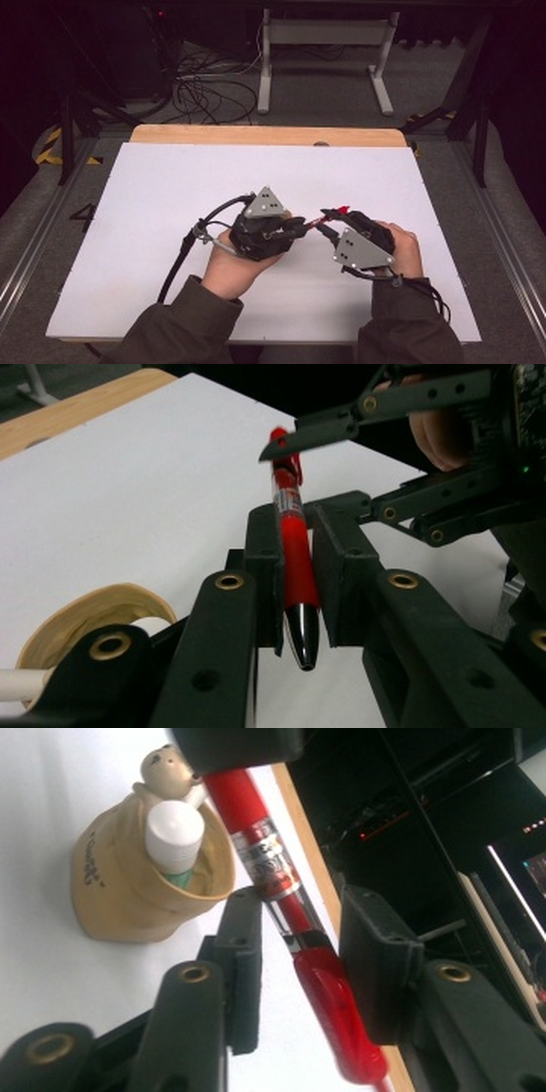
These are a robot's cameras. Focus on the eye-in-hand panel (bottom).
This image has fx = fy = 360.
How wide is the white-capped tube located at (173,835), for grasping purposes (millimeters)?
I'd put it at 26 millimeters.
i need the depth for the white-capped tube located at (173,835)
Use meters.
Around 0.158 meters.
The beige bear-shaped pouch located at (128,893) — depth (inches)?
About 7.3 inches.
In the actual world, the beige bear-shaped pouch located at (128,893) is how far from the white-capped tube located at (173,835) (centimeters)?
Straight line: 4.7 centimeters.
